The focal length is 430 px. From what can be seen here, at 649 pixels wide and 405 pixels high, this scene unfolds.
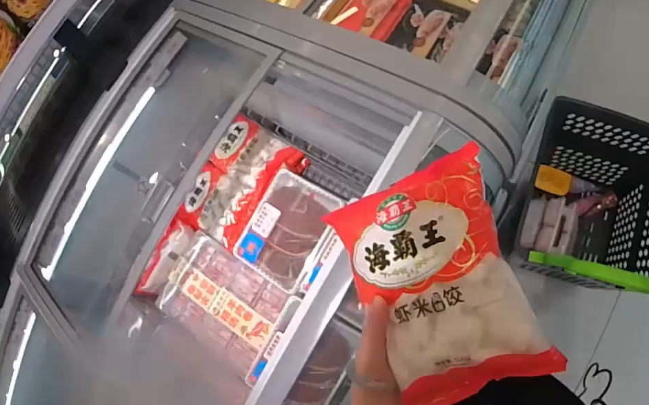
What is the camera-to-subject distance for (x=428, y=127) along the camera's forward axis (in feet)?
2.07

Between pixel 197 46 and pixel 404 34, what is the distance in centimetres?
49.3

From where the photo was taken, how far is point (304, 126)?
92.7 centimetres

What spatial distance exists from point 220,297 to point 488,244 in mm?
753

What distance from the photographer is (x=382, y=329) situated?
37.8 centimetres

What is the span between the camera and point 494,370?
1.071ft

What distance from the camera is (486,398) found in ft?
2.42

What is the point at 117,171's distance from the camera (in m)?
0.91

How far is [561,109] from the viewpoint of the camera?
95.1 cm

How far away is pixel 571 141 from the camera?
1.07 metres

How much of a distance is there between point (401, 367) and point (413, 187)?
172 mm

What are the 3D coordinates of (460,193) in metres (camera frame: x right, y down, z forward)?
(0.117, -0.007, 0.352)

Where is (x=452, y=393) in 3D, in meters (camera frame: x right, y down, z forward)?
(0.113, 0.186, 0.363)

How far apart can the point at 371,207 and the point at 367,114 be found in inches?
13.64

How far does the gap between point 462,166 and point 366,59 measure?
38.7 cm

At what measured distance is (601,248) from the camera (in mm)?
1135

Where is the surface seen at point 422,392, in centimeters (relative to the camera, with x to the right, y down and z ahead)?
(8.5, 18.5, 37.4)
